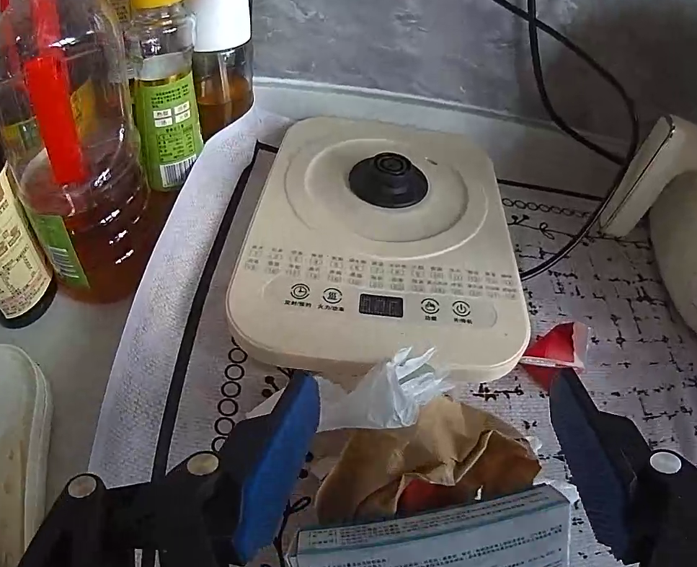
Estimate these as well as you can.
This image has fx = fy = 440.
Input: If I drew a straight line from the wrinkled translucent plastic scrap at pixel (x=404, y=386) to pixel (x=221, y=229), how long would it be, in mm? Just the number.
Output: 195
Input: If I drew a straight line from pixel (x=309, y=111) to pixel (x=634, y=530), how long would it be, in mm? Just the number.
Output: 367
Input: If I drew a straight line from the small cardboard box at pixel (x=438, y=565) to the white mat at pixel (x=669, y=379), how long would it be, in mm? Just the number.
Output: 225
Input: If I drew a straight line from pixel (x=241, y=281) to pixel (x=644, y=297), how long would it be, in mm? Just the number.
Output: 295
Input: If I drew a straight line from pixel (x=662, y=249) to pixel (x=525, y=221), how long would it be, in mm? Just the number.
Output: 123
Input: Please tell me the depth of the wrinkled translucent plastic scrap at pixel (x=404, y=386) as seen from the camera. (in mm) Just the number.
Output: 161
